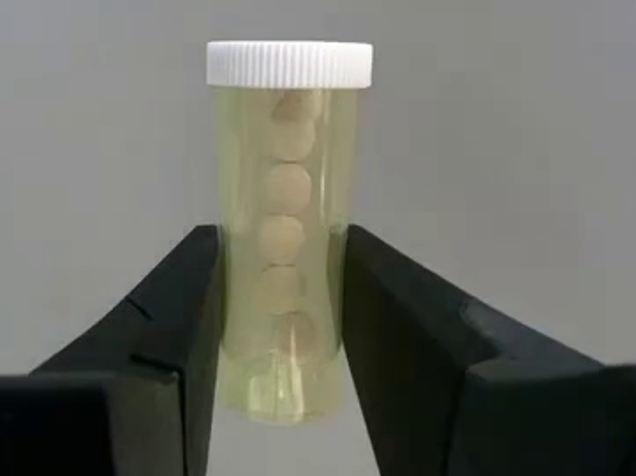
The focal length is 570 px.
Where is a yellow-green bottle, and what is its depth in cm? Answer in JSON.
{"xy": [288, 83], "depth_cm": 8.4}
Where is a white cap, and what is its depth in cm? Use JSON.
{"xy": [249, 64], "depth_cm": 8.6}
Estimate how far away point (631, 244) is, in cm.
16.5
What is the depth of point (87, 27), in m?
0.20
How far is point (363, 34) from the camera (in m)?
0.18
